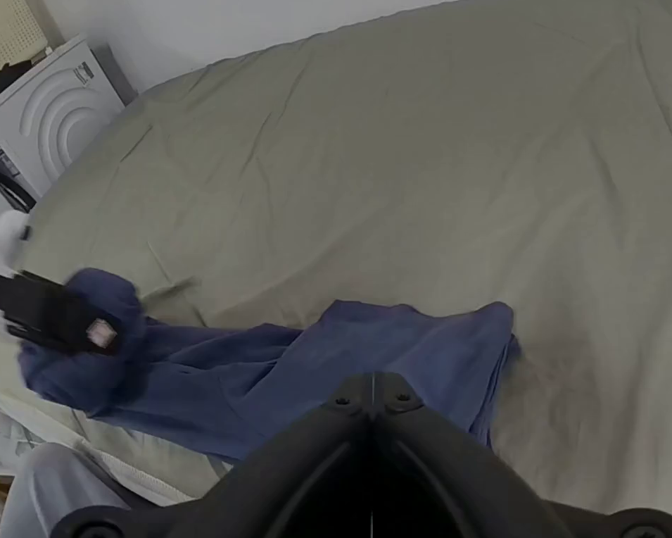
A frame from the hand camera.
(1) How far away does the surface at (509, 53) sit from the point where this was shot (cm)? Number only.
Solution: 56.7
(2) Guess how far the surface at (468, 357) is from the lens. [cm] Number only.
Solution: 25.7
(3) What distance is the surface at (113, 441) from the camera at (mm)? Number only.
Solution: 398
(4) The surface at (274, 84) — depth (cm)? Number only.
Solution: 82.5
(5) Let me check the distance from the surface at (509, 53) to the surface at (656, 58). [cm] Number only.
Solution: 25.2
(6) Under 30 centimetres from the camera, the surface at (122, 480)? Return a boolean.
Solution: false
